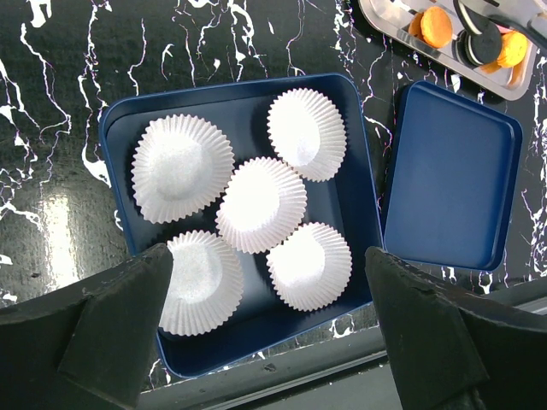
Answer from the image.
Q: hmm, the orange cookie at 436,23... left of my hand or right?
A: right
Q: The blue lid at 456,147 right of the gripper? Reply YES or NO.
A: YES
Q: Does reaching the metal tray at 390,16 mean moving the hand left or right?
A: right
